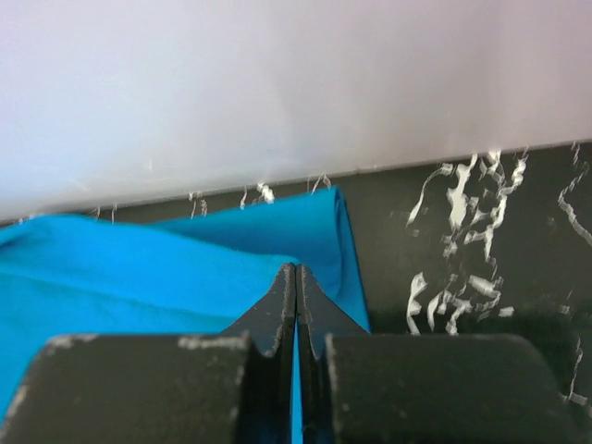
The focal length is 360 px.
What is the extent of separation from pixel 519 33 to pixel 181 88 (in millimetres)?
141

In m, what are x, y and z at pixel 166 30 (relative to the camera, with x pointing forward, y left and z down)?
(0.135, 0.050, -0.074)

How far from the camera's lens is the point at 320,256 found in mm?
213

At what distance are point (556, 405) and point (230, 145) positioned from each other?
0.659 feet

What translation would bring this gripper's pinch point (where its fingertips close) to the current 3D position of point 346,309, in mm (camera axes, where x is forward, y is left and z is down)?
(54, -28, 27)

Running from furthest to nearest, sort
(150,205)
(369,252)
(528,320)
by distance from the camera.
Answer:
(150,205) > (369,252) > (528,320)

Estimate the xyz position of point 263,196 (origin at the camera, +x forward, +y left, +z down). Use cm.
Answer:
(25.2, 2.5, -2.0)

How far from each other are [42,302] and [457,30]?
13.05 inches

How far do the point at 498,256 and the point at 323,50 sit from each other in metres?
0.138

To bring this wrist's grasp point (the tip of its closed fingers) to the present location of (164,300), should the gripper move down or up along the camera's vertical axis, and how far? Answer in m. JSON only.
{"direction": "down", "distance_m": 0.030}

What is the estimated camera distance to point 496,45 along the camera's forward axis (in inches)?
5.54

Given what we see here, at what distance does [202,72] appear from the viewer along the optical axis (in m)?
0.156

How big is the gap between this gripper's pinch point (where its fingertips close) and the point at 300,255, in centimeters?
6.9

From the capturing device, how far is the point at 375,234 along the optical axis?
8.56 inches

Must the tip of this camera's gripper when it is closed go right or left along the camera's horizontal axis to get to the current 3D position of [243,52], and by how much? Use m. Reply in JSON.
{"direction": "left", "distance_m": 0.021}

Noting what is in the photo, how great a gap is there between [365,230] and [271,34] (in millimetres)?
123

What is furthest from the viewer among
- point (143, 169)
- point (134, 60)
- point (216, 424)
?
point (143, 169)

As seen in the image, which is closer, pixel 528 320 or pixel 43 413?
pixel 43 413

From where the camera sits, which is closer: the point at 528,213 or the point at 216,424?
the point at 216,424

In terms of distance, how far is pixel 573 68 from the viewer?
0.152 metres

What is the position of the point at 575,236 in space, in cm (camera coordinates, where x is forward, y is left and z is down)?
(18.3, -14.1, 0.5)

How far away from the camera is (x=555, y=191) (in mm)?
193

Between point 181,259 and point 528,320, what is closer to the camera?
point 528,320

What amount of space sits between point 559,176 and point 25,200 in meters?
0.376

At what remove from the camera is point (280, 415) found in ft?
0.200

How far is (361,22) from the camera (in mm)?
132

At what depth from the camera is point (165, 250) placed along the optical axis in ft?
0.805
